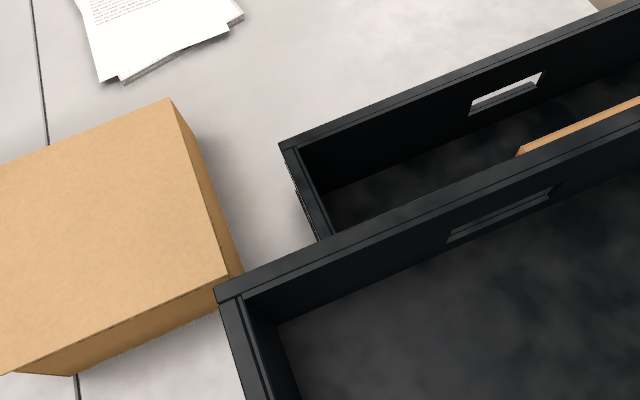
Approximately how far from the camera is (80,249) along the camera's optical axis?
1.444ft

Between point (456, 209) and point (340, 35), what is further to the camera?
point (340, 35)

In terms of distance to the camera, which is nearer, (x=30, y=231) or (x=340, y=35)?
(x=30, y=231)

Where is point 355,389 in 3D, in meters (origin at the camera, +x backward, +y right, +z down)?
(-0.326, 0.027, 0.142)

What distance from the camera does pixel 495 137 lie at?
544 mm

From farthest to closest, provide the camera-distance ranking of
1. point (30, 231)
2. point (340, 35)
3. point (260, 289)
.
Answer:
point (340, 35) → point (30, 231) → point (260, 289)

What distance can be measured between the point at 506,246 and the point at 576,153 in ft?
0.35

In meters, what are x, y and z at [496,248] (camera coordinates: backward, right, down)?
(-0.359, 0.146, 0.040)

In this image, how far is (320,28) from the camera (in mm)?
662

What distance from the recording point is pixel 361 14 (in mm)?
665

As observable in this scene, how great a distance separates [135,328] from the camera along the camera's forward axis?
439 millimetres

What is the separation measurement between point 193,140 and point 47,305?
25.0cm

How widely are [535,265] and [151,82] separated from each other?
57.1cm

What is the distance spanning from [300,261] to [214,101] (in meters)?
0.42

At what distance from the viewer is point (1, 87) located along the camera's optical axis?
68.4cm

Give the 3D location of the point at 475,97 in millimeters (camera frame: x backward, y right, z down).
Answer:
(-479, 171, -113)

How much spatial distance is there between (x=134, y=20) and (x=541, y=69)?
602 mm

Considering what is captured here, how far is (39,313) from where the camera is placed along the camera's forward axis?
16.28 inches

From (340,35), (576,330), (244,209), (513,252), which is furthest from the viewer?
(340,35)

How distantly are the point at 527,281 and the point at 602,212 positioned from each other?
0.09 m

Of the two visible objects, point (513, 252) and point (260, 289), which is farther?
point (513, 252)

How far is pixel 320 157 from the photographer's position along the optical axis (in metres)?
0.46

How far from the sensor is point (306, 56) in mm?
641
